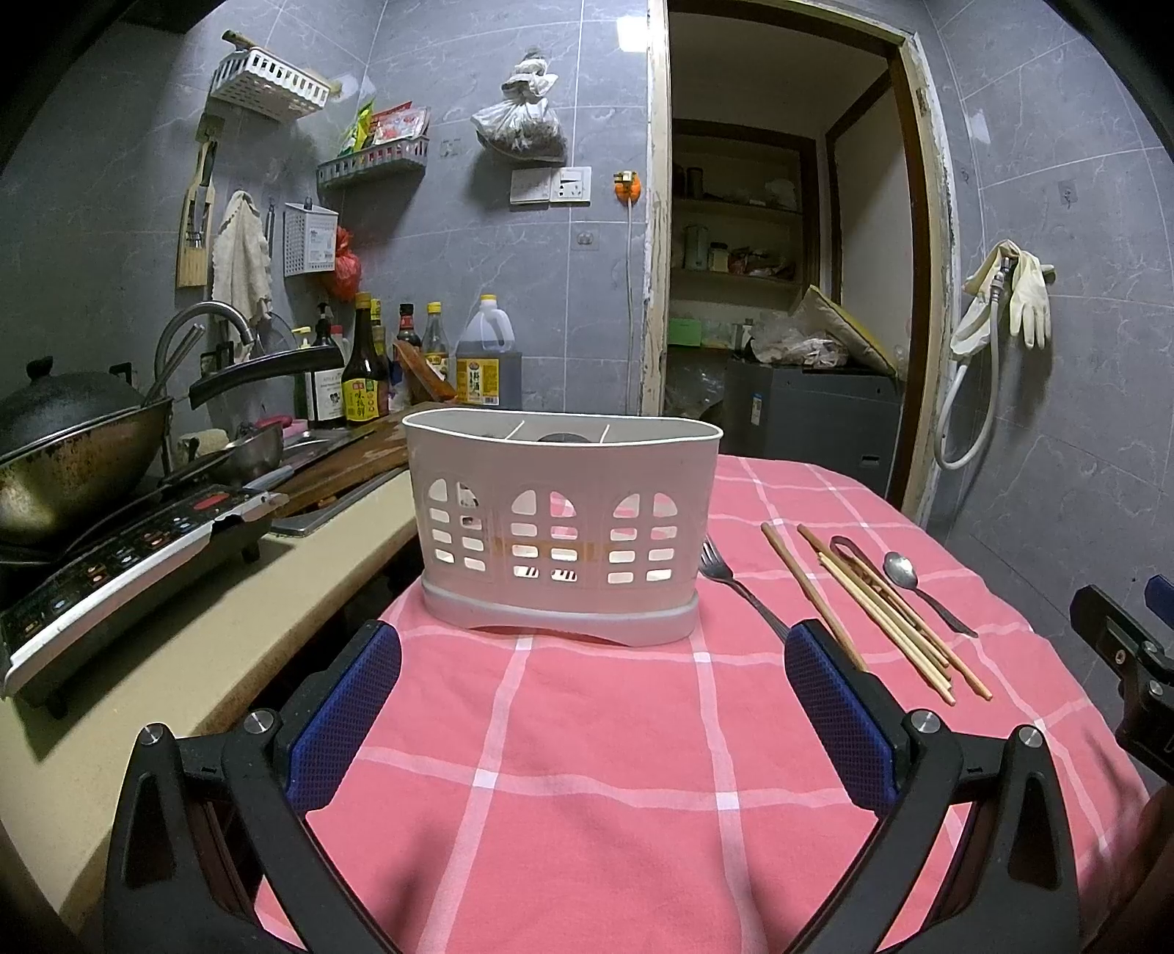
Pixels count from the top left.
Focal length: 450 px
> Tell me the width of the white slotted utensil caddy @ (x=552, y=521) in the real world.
About 6.8 inches across.
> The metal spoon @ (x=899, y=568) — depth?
I'd say 13.0 inches.
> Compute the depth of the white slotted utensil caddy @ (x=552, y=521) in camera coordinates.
It's about 9.4 inches away.
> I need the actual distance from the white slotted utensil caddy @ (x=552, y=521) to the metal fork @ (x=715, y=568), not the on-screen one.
6.7 inches or so.
